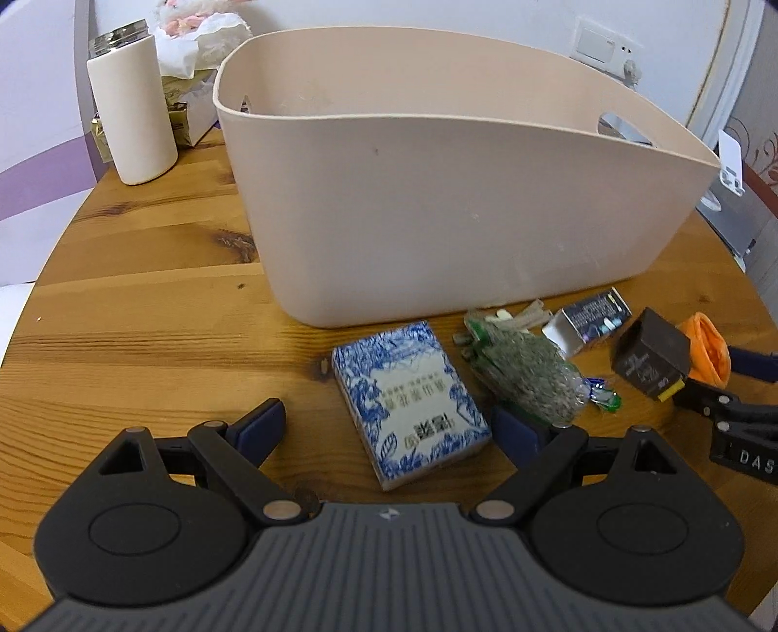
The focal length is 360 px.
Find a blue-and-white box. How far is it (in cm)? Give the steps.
Position in the image: (409, 399)
Endpoints: (354, 422), (459, 377)
Size in pixels = sqrt((459 - 354)**2 + (422 - 377)**2) = 114 px
Physical size ~ 4.8 cm
Depth = focal length * physical size / size in pixels = 360 * 4.8 / 114 = 15.2 cm
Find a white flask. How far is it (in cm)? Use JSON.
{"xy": [134, 105], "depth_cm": 21.1}
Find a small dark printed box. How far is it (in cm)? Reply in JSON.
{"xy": [591, 319], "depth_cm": 18.0}
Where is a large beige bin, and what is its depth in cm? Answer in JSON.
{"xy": [438, 195], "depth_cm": 11.9}
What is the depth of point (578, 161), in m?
0.114
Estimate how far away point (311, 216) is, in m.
0.118
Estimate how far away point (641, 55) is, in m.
0.436
